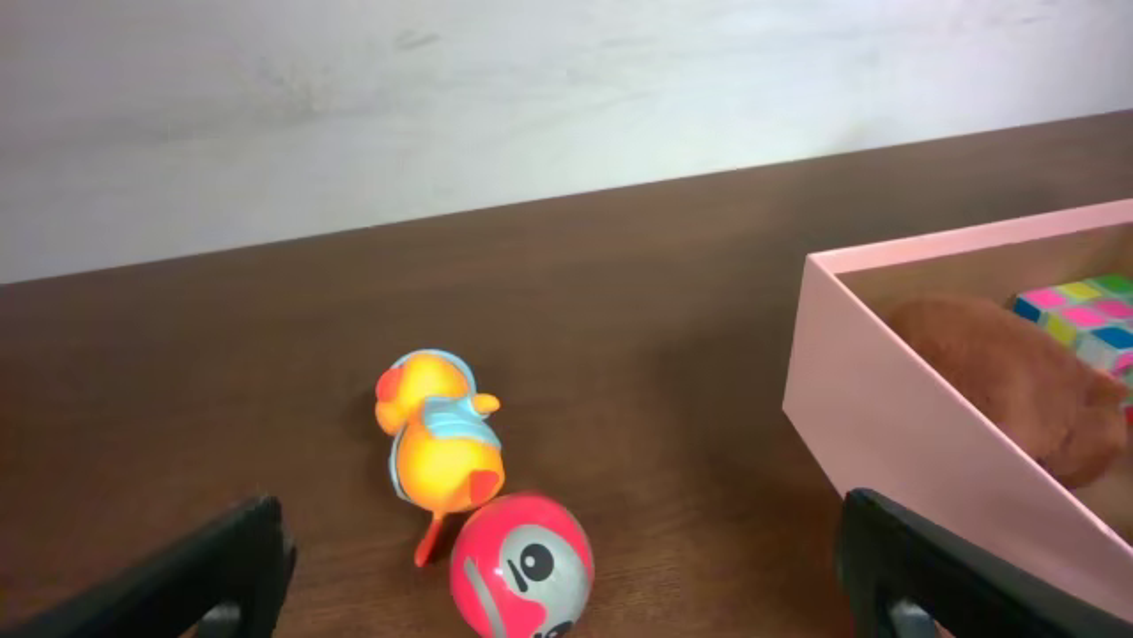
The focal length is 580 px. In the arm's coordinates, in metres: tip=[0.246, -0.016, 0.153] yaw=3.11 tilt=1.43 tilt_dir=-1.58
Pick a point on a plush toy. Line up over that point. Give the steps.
Plush toy: pixel (1048, 399)
Spot straight below the gripper: below the image
Error right in the image ≈ 0.188 m
Error up in the image ≈ 0.116 m
Image right, in the arm's axes = (cos(yaw), sin(yaw)) = (cos(3.11), sin(3.11)) = (-1.000, 0.032)
Image up, in the arm's axes = (-sin(yaw), cos(yaw)) = (-0.032, -1.000)
Move = error right × image right + error up × image up = 0.188 × (-1.000, 0.032) + 0.116 × (-0.032, -1.000) = (-0.192, -0.110) m
New position = tip + move = (0.246, -0.016) + (-0.192, -0.110) = (0.054, -0.126) m
Length of the move = √((-0.192)² + (-0.110)²) = 0.221 m
Lined up already (within 0.02 m)? 0.221 ≥ 0.02, so no
